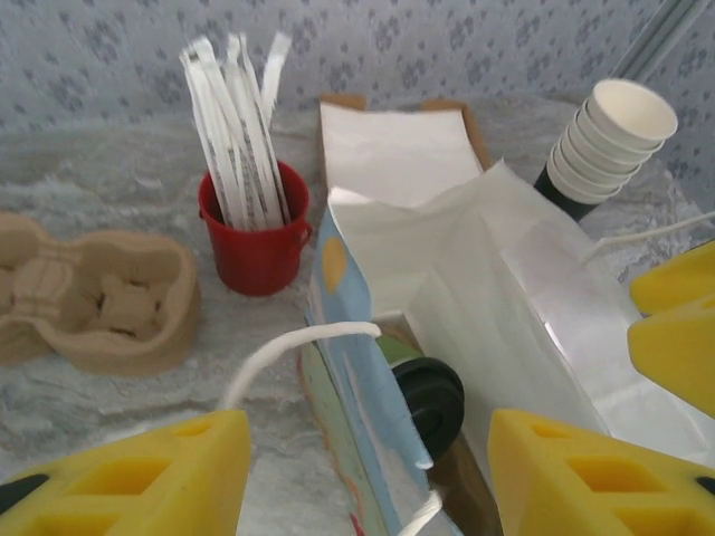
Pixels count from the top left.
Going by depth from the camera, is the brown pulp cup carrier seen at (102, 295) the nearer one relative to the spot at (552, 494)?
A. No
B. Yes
A.
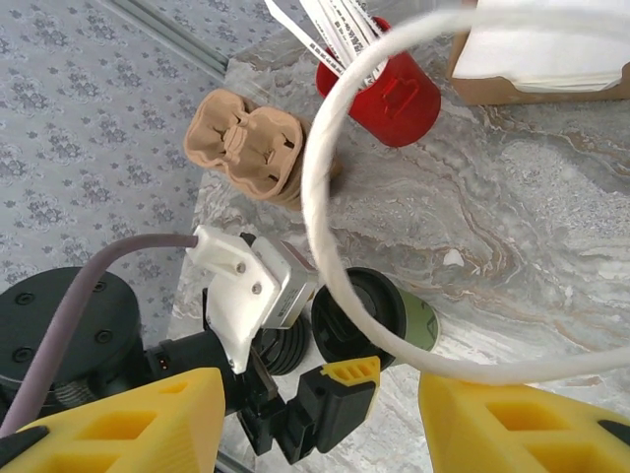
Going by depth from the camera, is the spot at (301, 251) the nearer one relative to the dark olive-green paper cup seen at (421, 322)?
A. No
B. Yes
A.
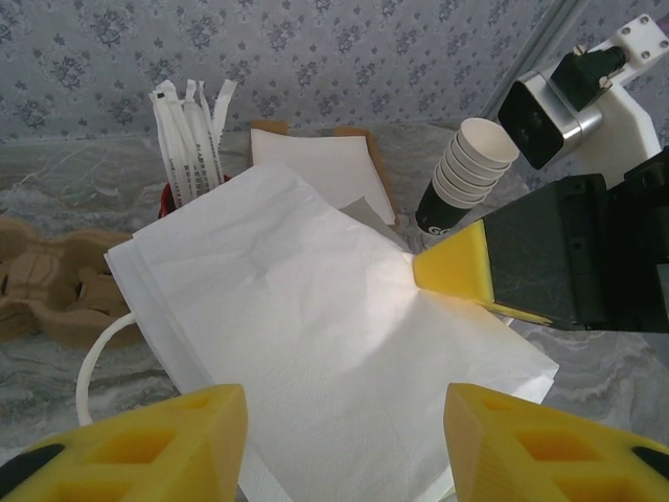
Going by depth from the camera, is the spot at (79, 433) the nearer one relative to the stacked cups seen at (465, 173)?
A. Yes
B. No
A.
